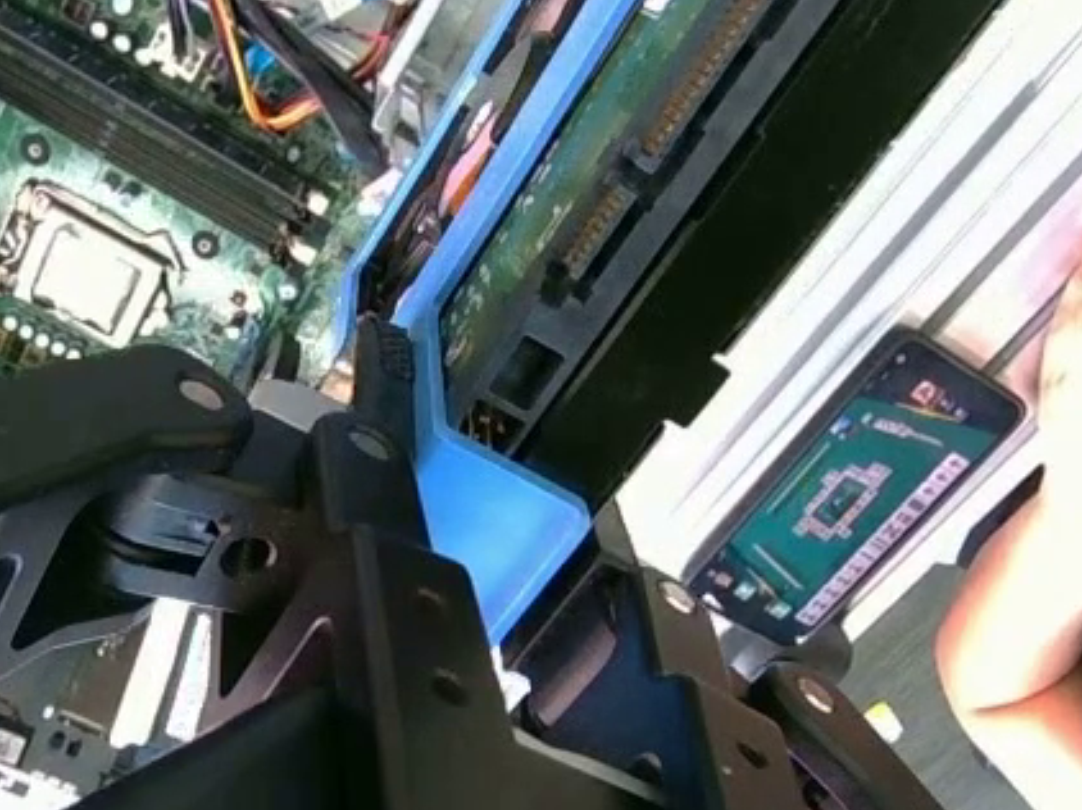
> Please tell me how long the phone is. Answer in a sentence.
I'd say 16.1 cm.
